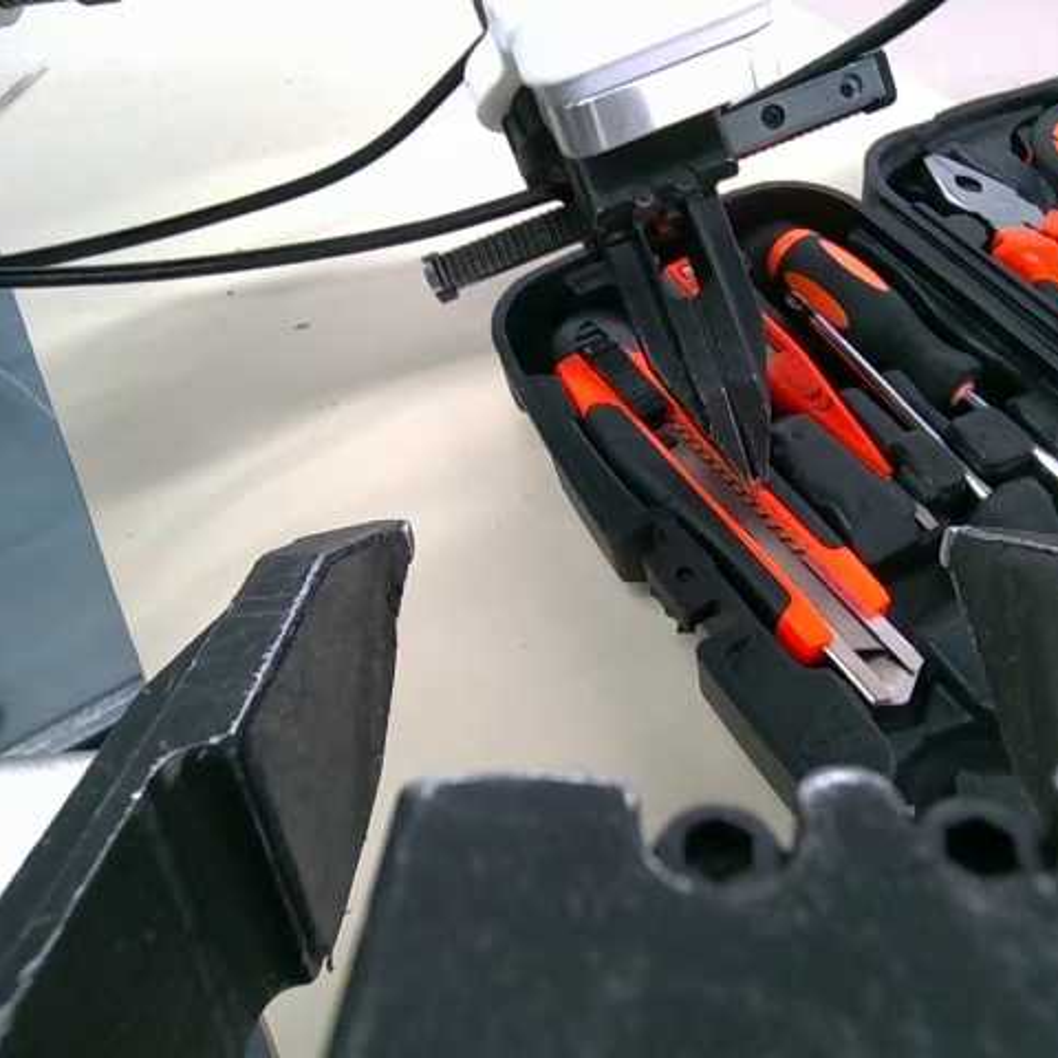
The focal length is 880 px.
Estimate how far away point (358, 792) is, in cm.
8.0
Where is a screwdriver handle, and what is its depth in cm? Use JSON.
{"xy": [832, 276], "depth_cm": 28.1}
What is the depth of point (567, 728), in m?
0.221
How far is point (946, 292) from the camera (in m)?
0.276
